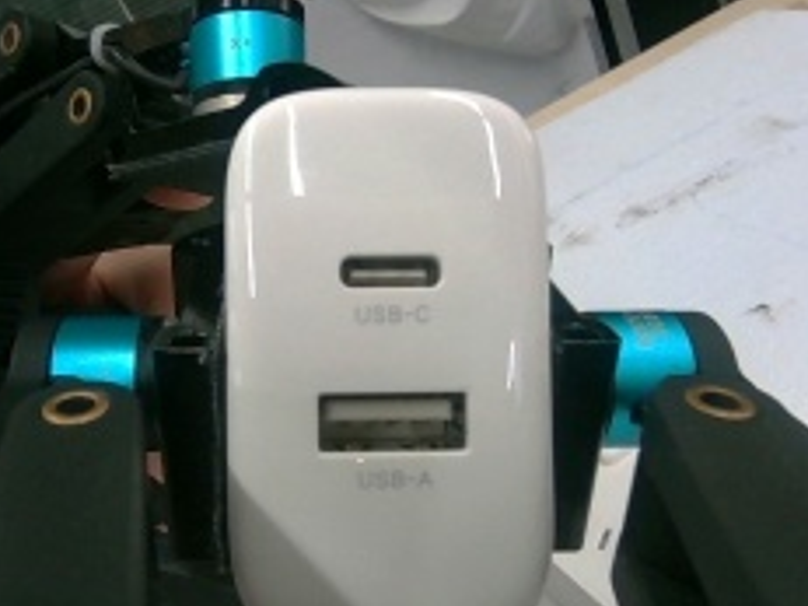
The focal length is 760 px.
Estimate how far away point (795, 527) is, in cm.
5.9
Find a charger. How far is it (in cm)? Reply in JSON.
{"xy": [390, 362], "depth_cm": 7.8}
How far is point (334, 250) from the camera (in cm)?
7.8
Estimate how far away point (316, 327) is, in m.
0.077
